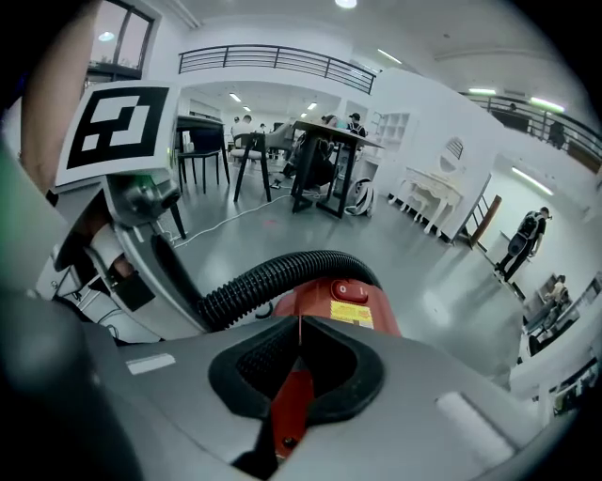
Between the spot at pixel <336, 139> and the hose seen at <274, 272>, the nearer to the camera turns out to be the hose seen at <274, 272>.
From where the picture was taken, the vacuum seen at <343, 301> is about 19.3 centimetres away.
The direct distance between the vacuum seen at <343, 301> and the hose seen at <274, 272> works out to 11.5 centimetres.
